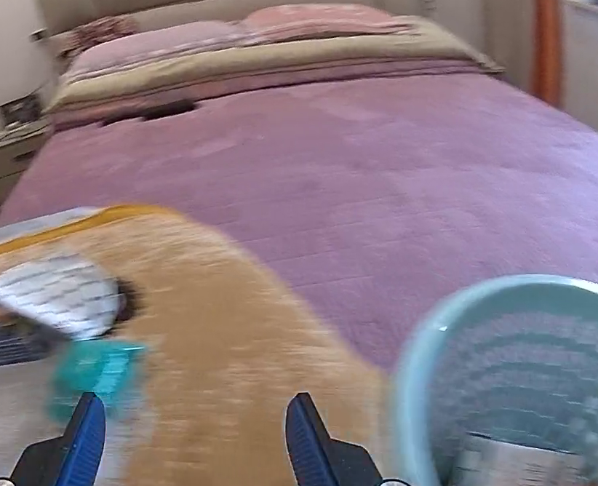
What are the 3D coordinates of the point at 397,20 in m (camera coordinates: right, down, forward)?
(0.452, -0.930, 1.694)

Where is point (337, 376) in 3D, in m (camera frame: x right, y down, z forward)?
(0.021, 0.069, 0.228)

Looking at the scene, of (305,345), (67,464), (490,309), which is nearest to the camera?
(67,464)

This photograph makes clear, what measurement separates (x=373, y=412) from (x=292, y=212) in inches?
21.91

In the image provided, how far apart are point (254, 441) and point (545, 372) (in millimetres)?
283

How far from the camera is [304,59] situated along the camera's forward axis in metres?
1.506

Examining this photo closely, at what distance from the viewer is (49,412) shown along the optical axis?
20.1 cm

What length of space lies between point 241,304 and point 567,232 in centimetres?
65.9

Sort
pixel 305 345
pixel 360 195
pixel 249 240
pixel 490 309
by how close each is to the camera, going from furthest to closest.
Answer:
pixel 360 195, pixel 249 240, pixel 490 309, pixel 305 345

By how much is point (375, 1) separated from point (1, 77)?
194.5 cm

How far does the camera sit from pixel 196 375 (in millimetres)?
225

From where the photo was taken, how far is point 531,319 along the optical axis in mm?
322

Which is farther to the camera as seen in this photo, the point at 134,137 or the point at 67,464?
the point at 134,137

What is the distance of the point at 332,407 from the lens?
21.0 cm

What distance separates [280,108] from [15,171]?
1.389m

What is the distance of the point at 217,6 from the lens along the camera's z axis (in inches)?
71.55

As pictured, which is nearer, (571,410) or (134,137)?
(571,410)

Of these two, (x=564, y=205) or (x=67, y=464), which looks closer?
(x=67, y=464)

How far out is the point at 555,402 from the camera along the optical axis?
1.133ft

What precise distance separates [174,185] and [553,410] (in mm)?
779

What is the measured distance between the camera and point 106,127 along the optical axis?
1.330m

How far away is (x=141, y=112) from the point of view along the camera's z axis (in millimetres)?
1403

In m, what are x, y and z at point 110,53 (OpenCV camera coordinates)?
(-0.662, -0.737, 1.479)
